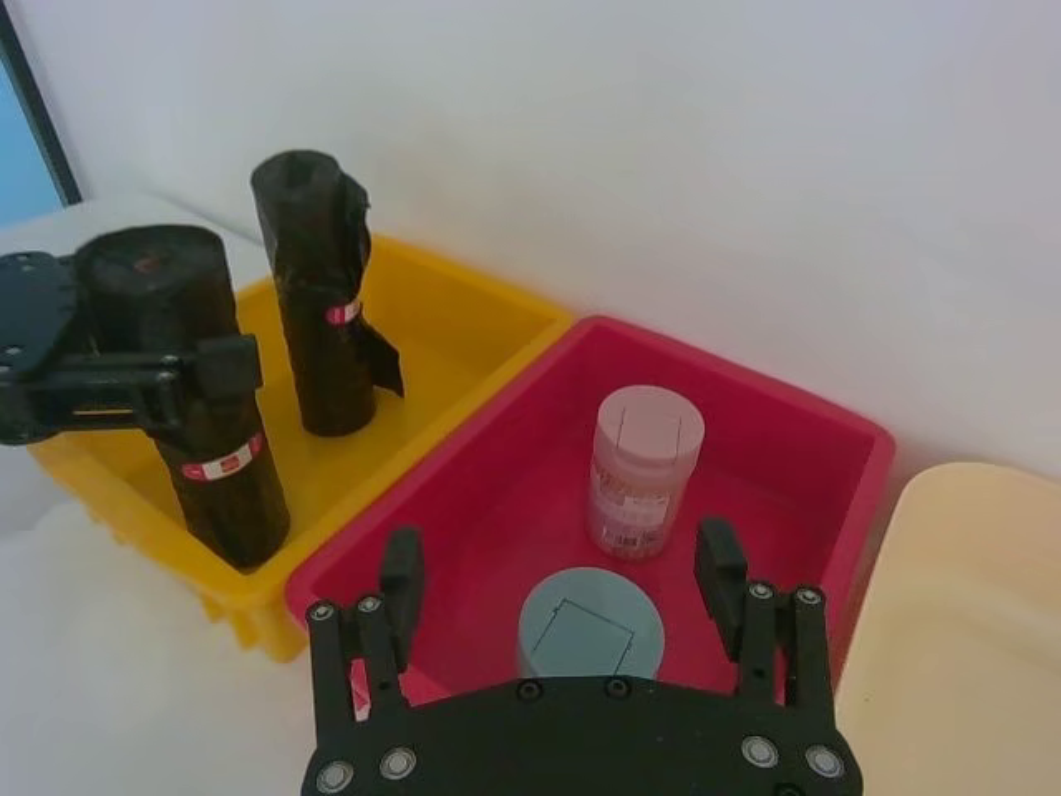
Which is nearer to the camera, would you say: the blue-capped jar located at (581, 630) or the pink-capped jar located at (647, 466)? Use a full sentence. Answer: The nearer to the camera, of the blue-capped jar located at (581, 630) and the pink-capped jar located at (647, 466), is the blue-capped jar.
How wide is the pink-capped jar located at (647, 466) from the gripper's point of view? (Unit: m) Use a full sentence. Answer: To grasp the pink-capped jar located at (647, 466), the gripper must open about 0.046m.
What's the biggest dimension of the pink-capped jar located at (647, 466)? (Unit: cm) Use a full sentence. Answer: A ruler laid along the pink-capped jar located at (647, 466) would read about 8.9cm.
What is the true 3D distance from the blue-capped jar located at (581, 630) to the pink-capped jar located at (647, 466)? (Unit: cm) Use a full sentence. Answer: The distance from the blue-capped jar located at (581, 630) to the pink-capped jar located at (647, 466) is 9.1cm.
